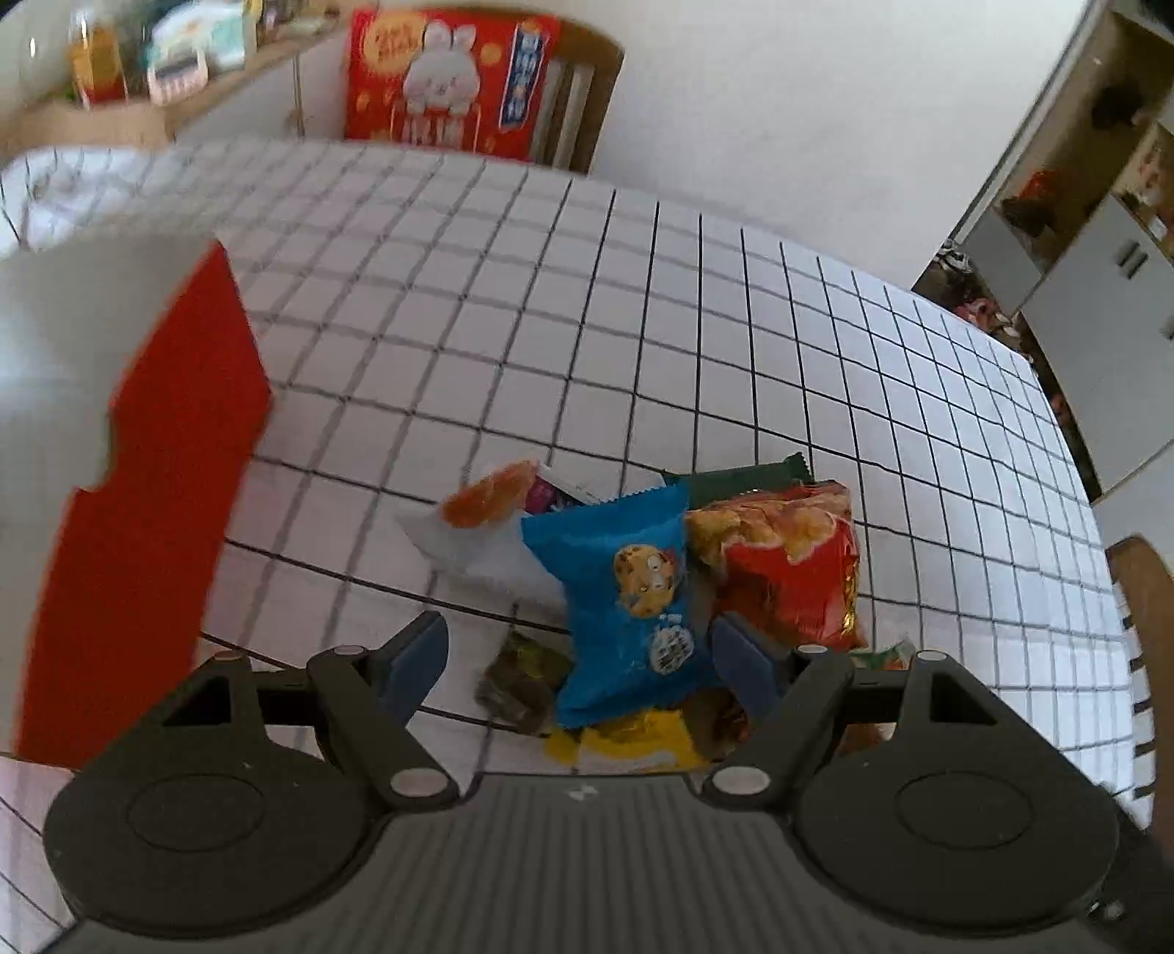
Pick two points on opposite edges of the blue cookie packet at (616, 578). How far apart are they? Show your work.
Actual size ≈ 7.3 cm
Endpoints: (603, 504), (640, 708)
Apparent size = √((640 − 603)² + (708 − 504)²) = 207 px
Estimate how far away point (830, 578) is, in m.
0.200
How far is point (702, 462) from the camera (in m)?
0.291
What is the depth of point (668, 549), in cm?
18.7
